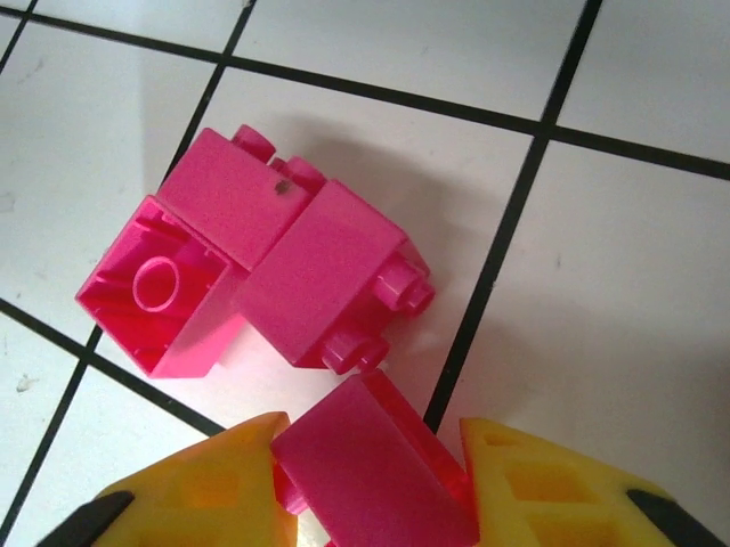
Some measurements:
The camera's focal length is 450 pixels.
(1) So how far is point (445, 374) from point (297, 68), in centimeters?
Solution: I get 9.7 centimeters.
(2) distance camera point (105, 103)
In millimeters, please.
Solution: Its depth is about 153 millimeters.
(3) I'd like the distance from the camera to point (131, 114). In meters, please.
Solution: Looks like 0.148 meters.
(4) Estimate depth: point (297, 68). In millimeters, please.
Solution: 133 millimeters.
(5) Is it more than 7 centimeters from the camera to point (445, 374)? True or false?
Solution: true
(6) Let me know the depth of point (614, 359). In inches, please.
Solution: I'd say 3.7 inches.
